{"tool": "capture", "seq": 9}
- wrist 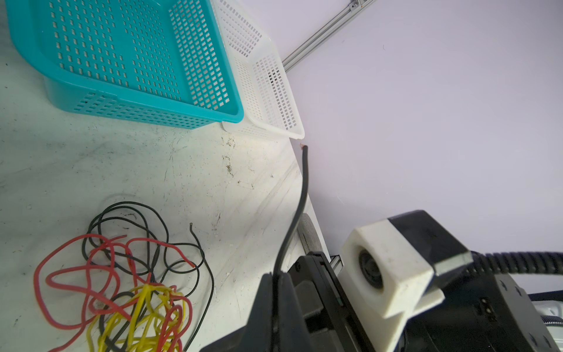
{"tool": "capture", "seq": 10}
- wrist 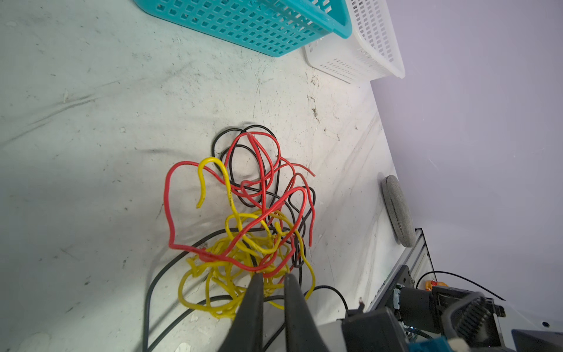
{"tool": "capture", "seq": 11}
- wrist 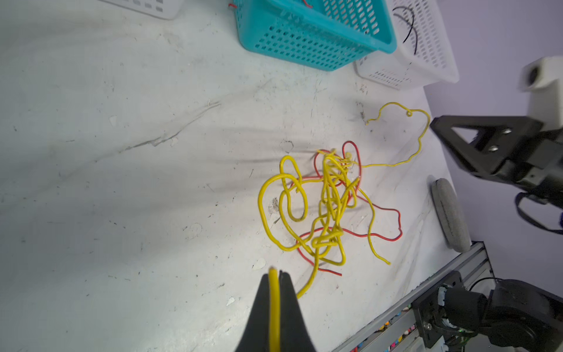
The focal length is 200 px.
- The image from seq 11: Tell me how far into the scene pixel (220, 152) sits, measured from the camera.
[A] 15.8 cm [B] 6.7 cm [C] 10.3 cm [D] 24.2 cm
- D
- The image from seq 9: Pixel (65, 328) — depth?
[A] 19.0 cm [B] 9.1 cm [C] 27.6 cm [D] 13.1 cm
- A
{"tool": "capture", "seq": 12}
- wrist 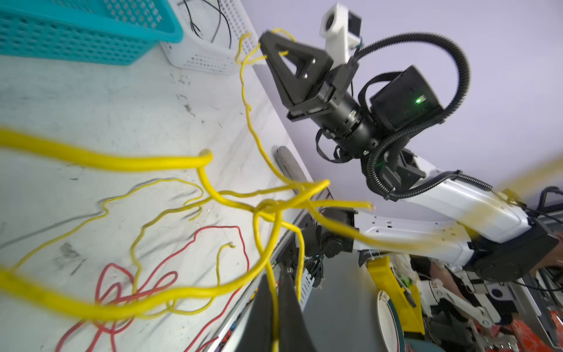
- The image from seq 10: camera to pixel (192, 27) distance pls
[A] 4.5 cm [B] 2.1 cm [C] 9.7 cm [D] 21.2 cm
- D
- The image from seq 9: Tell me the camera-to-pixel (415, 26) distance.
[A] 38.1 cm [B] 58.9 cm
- B
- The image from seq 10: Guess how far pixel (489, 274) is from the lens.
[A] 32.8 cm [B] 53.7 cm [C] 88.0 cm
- B
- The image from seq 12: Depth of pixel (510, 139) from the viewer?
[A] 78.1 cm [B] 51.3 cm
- B
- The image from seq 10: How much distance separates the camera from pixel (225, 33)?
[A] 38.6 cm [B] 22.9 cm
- B
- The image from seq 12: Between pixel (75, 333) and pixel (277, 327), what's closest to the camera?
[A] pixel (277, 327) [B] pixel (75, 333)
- A
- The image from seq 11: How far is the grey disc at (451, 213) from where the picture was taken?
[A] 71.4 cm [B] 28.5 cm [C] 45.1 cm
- C
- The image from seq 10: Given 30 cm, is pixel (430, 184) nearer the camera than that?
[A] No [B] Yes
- A
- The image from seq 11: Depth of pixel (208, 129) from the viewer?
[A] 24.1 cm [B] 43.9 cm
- A
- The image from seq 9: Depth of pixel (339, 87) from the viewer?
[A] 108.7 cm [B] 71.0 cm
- B
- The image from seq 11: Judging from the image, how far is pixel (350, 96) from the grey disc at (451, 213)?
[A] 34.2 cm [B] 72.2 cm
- A
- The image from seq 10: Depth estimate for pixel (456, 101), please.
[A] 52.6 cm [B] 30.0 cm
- A
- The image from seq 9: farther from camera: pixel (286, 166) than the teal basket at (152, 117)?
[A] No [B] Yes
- B
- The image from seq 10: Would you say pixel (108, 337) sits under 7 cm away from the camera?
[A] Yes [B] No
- B
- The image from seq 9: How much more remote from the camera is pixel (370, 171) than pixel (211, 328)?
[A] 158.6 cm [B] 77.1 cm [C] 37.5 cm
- C
